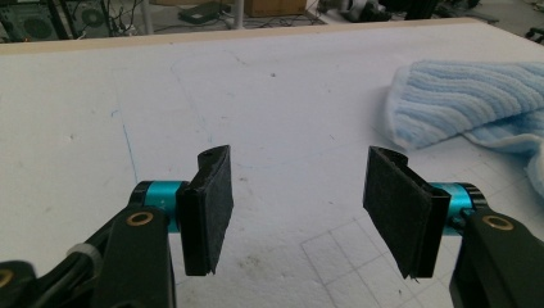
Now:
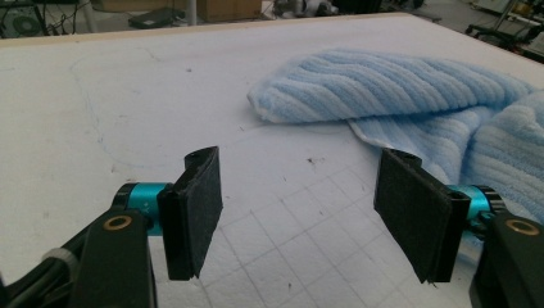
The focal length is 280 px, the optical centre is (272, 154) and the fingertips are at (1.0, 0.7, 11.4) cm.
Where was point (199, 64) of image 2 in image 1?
[281, 70]
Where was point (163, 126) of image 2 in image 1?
[261, 129]
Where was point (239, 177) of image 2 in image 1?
[338, 184]
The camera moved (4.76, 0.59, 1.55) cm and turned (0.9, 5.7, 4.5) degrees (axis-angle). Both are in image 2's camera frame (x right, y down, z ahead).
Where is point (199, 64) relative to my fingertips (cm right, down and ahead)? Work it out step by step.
Same point in image 1: (281, 70)
Lens distortion: small
Corrected for the turn = (281, 70) rotated by (-0.9, -5.7, -4.5) degrees = (247, 75)
Disparity in x = 247 - 199 = 48 px
Pixels from centre = 247 - 272 = -25 px
Depth = (focal length * move right - pixels from centre * move ahead) / disparity = (280 * 4.76 - (-25) * 1.55) / 48 = (1332.8 - (-38.75)) / 48 = 1371.55 / 48 = 28.6 cm
Right of the camera = (x - centre x) * depth / focal length = (199 - 272) * 28.6 / 280 = -7.5 cm
Down from the camera = (y - centre y) * depth / focal length = (64 - 154) * 28.6 / 280 = -9.2 cm
From the fingertips = (right, down, depth) - fingertips = (-7.5, -9.2, 28.6) - (1.0, 0.7, 11.4) = (-8.5, -9.9, 17.2) cm
Between the fingers? no
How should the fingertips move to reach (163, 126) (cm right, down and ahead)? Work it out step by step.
Same point in image 1: (261, 129)
Lens distortion: small
Corrected for the turn = (261, 129) rotated by (-0.9, -5.7, -4.5) degrees = (231, 135)
Disparity in x = 231 - 163 = 68 px
Pixels from centre = 231 - 272 = -41 px
Depth = (focal length * move right - pixels from centre * move ahead) / disparity = (280 * 4.76 - (-41) * 1.55) / 68 = (1332.8 - (-63.55)) / 68 = 1396.35 / 68 = 20.5 cm
Right of the camera = (x - centre x) * depth / focal length = (163 - 272) * 20.5 / 280 = -8.0 cm
Down from the camera = (y - centre y) * depth / focal length = (126 - 154) * 20.5 / 280 = -2.0 cm
From the fingertips = (right, down, depth) - fingertips = (-8.0, -2.0, 20.5) - (1.0, 0.7, 11.4) = (-9.0, -2.7, 9.1) cm
Between the fingers? no
